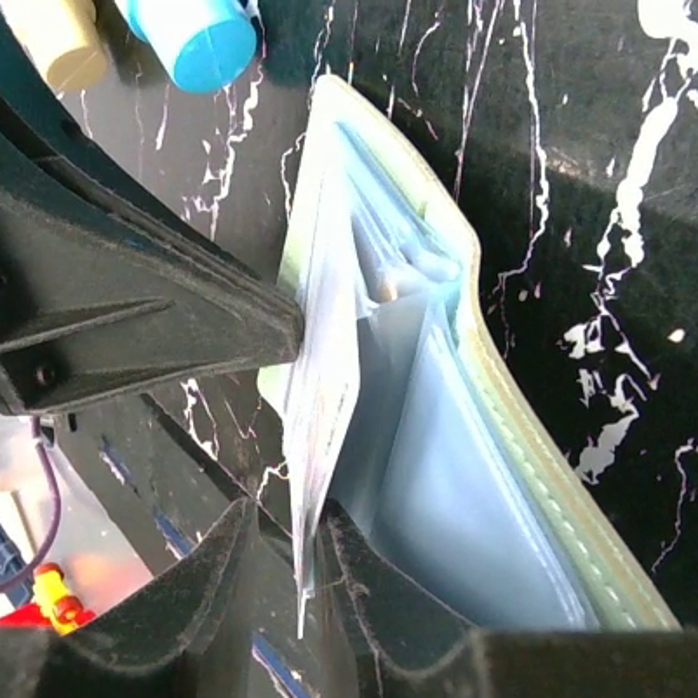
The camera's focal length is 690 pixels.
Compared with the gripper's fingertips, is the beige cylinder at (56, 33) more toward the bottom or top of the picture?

top

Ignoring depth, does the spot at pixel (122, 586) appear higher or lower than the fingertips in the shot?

lower

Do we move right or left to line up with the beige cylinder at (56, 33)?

left

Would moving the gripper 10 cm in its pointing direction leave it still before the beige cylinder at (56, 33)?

yes

